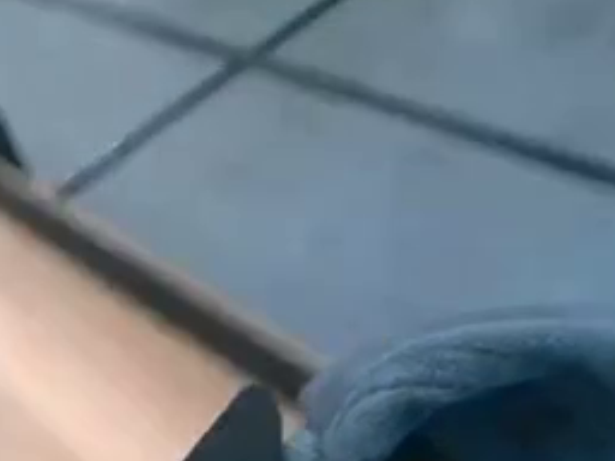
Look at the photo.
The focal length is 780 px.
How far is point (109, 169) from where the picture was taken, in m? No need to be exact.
About 2.08 m.

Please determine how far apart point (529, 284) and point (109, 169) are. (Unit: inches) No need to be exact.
I get 44 in.

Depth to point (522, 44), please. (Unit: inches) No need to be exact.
Maybe 89 in.

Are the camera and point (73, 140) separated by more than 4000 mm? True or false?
False

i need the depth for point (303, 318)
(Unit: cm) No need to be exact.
Roughly 161 cm from the viewpoint.

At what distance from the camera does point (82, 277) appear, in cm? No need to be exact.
Close to 55 cm.

